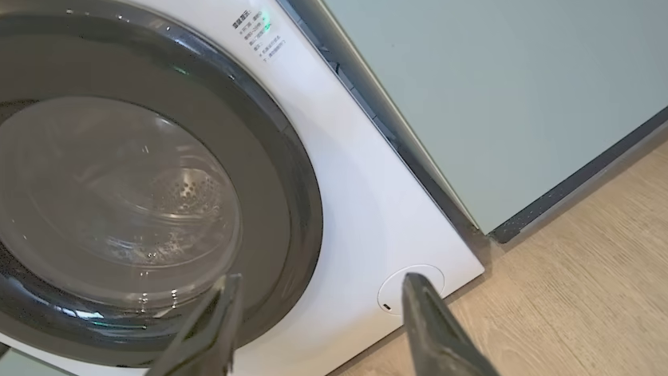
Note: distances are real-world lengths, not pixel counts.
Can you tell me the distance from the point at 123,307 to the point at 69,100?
306 millimetres

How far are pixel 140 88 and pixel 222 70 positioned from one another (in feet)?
0.303

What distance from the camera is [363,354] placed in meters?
0.728

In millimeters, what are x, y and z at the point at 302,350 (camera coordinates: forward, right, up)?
(666, -55, -285)

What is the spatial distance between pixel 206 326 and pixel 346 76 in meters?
0.420

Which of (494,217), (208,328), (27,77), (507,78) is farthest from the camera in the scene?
(494,217)

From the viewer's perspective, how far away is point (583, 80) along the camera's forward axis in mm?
546

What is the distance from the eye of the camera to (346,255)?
22.77 inches

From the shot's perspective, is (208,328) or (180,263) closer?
(208,328)

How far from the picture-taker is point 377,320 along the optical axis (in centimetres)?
66.3

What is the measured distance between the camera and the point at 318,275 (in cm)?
58.5

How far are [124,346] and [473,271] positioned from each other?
0.563 meters

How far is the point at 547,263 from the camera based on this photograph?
0.631 metres

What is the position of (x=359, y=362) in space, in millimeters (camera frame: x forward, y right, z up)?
(720, 47, -330)

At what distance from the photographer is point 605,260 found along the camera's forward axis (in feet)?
1.888

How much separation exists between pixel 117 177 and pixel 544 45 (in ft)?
1.845

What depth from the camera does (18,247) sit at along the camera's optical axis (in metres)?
0.487

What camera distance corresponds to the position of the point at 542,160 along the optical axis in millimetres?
590

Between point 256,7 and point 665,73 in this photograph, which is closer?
point 256,7

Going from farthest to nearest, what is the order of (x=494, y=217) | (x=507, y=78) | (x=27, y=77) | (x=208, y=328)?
(x=494, y=217)
(x=507, y=78)
(x=27, y=77)
(x=208, y=328)

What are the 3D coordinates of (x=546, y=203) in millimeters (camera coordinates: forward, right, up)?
(634, 336, -26)

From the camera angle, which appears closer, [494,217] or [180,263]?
[180,263]

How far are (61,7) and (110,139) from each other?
0.149 metres
